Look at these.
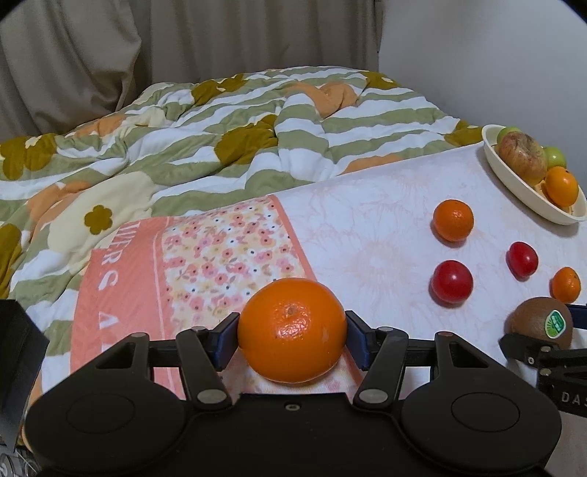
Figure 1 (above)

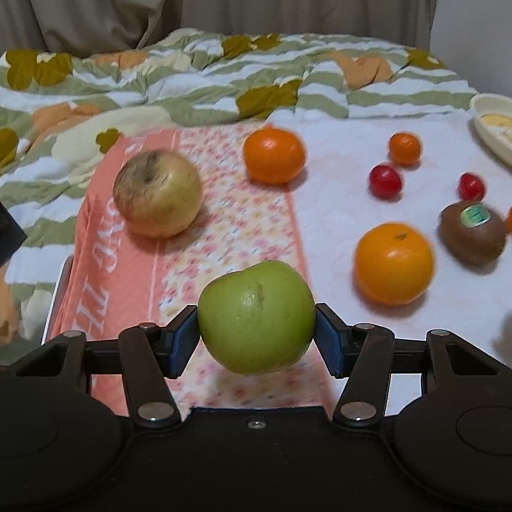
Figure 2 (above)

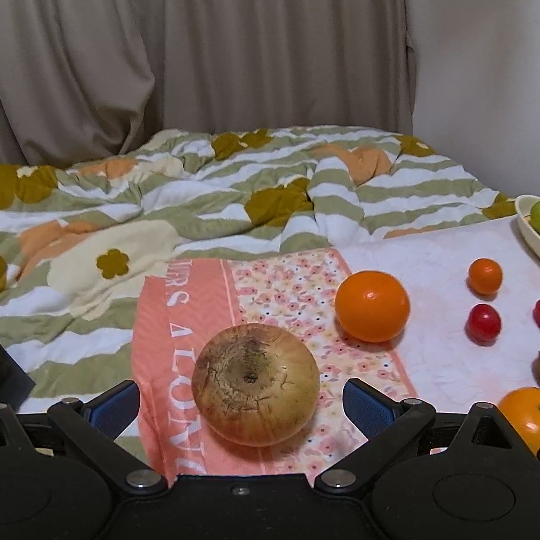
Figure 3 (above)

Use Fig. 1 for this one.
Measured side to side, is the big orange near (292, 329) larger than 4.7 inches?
No
